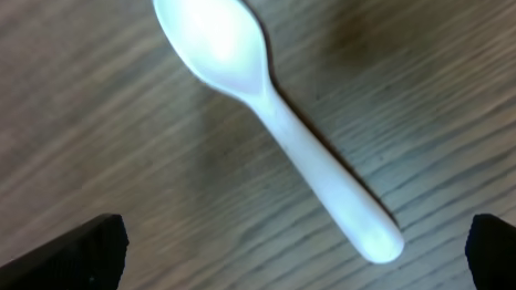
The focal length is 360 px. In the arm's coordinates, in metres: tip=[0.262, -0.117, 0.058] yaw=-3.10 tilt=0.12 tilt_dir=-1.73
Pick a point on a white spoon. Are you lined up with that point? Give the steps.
White spoon: pixel (274, 116)
Spot straight below the gripper: (288, 141)
Offset right in the picture ~ -0.006 m
Offset up in the picture ~ 0.011 m
Picture right, in the arm's axes = (cos(yaw), sin(yaw)) = (cos(-3.10), sin(-3.10)) = (-0.999, -0.042)
Picture up, in the arm's axes = (-sin(yaw), cos(yaw)) = (0.042, -0.999)
Move = offset right * picture right + offset up * picture up = -0.006 * (-0.999, -0.042) + 0.011 * (0.042, -0.999) = (0.006, -0.011) m
New position = tip + move = (0.262, -0.117) + (0.006, -0.011) = (0.268, -0.128) m
Length of the move = sqrt(0.006**2 + (-0.011)**2) = 0.013 m
Lined up (within 0.02 m)? 0.013 < 0.02, so yes
